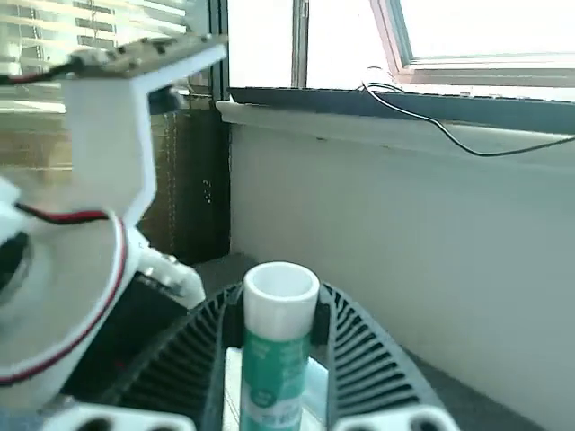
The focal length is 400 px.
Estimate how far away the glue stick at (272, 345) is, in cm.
11.5
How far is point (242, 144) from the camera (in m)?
0.61
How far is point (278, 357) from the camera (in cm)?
11.2
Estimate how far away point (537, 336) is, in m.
0.37
